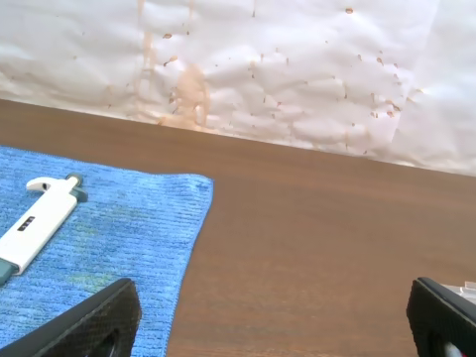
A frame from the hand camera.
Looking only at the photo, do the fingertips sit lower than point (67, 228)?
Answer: Yes.
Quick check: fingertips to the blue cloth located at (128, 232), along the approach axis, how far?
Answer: 0.202 meters.
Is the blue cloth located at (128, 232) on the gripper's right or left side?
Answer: Left.
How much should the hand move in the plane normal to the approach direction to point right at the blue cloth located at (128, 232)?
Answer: Left by 0.162 meters; down by 0.131 meters.
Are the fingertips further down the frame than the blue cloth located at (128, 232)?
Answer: Yes.
